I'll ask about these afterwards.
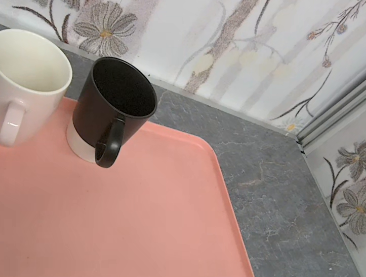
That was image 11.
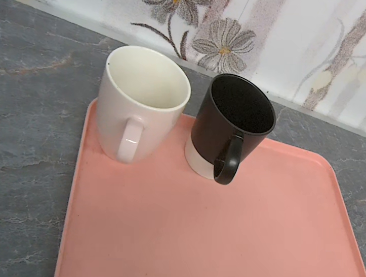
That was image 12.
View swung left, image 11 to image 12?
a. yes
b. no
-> a
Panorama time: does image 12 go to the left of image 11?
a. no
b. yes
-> b
